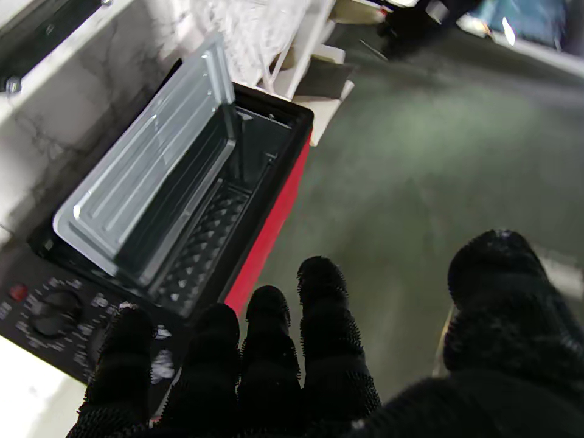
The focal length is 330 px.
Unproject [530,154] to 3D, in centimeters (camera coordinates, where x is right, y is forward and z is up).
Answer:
(67.4, 101.2, 18.3)

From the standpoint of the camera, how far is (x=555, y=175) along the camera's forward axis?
97.6cm

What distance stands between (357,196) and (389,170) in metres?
0.129

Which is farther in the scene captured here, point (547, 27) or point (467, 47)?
point (547, 27)

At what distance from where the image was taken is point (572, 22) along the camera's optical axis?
2.489 meters

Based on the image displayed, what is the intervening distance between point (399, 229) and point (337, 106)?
1.352 ft

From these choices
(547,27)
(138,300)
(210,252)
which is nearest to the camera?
(138,300)

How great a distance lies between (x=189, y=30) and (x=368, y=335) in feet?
2.045

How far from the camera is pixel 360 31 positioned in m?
1.288

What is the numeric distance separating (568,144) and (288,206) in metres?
1.027

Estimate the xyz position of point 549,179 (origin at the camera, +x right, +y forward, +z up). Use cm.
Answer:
(69.1, 96.5, 10.6)

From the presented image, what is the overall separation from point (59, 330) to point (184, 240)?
238mm

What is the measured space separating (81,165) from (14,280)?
125 mm

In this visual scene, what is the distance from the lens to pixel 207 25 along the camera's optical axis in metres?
0.445

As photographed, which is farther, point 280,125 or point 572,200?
point 572,200

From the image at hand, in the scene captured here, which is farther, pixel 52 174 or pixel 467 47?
pixel 467 47

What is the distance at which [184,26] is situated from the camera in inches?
15.60

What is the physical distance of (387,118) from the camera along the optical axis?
1015 millimetres

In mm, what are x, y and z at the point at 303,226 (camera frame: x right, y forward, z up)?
(25, 814, -19)

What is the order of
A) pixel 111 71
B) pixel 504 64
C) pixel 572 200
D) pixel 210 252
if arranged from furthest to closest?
pixel 504 64
pixel 572 200
pixel 210 252
pixel 111 71

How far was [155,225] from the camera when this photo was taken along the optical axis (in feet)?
1.070

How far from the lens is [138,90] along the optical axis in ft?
1.180

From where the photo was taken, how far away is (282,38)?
77.9 centimetres
